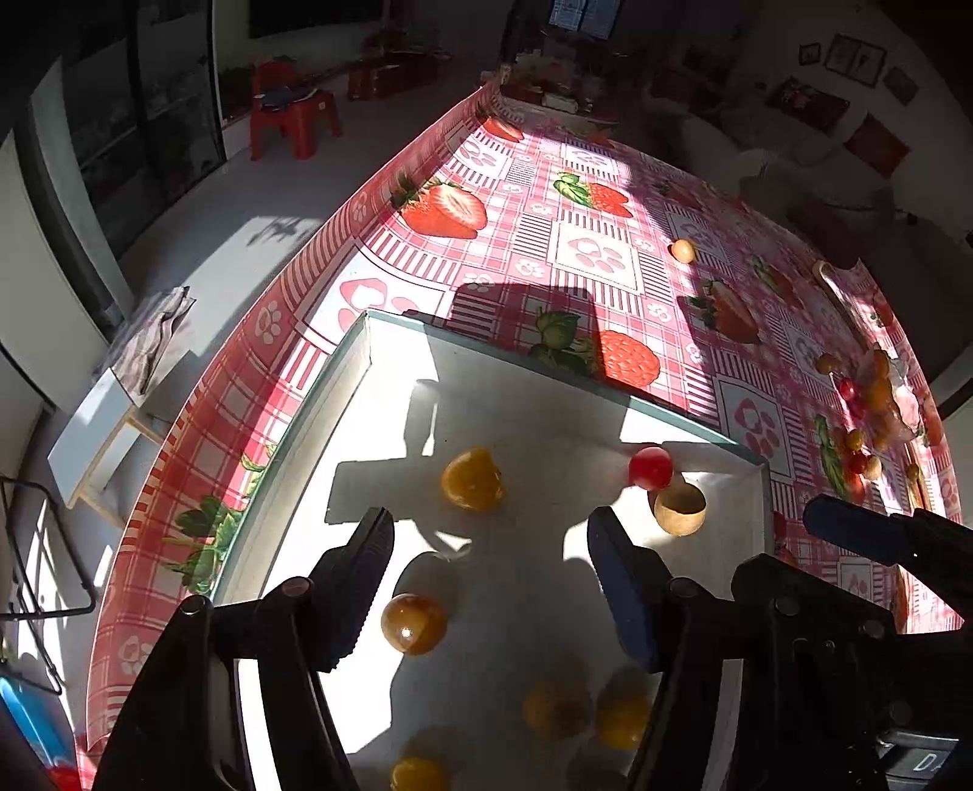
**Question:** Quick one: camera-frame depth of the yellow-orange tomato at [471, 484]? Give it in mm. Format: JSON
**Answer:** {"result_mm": 139}

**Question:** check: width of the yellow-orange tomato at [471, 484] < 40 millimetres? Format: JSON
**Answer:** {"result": true}

